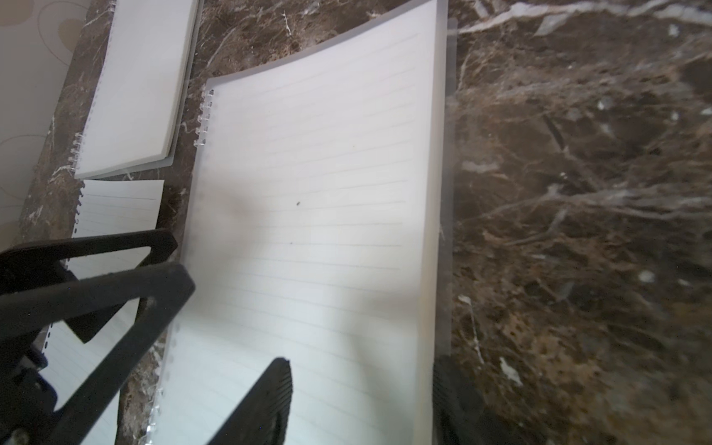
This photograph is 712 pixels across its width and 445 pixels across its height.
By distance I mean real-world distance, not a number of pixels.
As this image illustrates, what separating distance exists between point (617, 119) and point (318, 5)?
0.190 m

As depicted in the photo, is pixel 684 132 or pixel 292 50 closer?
pixel 684 132

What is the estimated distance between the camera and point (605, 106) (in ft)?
0.354

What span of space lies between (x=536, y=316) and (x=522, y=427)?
3.8 centimetres

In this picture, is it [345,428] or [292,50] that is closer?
[345,428]

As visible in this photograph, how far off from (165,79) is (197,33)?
5.2cm

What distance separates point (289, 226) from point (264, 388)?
0.306 feet

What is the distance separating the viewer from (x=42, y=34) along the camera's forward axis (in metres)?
0.451

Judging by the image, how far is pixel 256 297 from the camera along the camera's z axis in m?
0.166

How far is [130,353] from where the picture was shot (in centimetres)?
11.2

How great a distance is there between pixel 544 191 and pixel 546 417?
80 mm

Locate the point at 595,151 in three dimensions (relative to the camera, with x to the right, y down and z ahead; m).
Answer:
(0.095, -0.026, 0.107)

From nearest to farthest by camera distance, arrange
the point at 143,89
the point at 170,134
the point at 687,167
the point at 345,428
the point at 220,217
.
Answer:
the point at 687,167, the point at 345,428, the point at 220,217, the point at 170,134, the point at 143,89

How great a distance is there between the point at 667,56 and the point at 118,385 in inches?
9.44

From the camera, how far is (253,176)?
0.187 metres

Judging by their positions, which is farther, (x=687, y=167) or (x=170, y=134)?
(x=170, y=134)

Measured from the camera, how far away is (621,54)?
10.8cm

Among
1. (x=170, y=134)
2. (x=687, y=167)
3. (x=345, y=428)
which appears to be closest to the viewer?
(x=687, y=167)

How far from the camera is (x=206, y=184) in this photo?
215mm

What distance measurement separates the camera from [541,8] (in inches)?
4.90

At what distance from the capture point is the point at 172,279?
0.121 metres

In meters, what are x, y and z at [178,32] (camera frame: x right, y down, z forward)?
(-0.176, -0.176, 0.271)

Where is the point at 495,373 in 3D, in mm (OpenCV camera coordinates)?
(55, 56, 112)
